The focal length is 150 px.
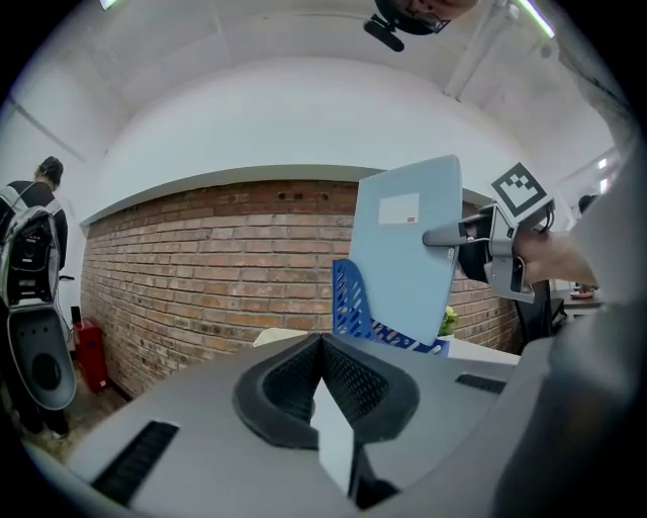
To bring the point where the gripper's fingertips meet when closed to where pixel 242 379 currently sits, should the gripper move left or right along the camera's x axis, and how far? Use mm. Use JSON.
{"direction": "left", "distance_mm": 42}

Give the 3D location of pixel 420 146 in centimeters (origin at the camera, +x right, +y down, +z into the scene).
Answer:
(43.7, -50.7, 51.8)

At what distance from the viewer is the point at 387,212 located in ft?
0.934

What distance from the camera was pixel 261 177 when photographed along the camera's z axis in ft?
1.848

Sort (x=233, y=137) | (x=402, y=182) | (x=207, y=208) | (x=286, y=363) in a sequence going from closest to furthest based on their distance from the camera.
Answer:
(x=286, y=363)
(x=402, y=182)
(x=233, y=137)
(x=207, y=208)

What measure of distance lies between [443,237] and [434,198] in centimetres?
7.1

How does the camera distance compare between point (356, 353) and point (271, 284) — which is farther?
point (271, 284)

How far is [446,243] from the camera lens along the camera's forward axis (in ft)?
0.601

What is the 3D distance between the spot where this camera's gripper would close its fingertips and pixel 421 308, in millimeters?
185

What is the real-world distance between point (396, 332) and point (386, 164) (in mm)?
572

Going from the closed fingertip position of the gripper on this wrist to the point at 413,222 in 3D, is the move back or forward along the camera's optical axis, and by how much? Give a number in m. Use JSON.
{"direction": "forward", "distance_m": 0.128}

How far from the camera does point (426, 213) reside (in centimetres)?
21.9

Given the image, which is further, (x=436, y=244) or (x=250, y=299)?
(x=250, y=299)

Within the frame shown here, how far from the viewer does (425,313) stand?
0.679 ft

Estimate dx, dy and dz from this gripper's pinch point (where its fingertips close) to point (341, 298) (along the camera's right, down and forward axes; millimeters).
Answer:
(37, 40, 243)

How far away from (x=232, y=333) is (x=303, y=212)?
0.566 meters

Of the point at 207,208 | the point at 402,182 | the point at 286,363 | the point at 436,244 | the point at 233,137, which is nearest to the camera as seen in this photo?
the point at 286,363

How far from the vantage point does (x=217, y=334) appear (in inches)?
20.02

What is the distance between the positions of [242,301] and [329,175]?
0.603 m

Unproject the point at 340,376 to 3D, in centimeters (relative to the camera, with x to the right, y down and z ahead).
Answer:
(1.1, 7.3, 8.1)

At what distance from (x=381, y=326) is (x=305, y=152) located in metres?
0.594

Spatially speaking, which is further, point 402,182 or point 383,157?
point 383,157

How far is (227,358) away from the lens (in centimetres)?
6.6

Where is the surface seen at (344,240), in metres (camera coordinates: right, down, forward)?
(0.088, -0.077, 0.601)

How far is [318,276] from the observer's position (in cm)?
57.1

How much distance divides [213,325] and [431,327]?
70.3 centimetres

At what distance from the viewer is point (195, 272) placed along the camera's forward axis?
1.790 feet
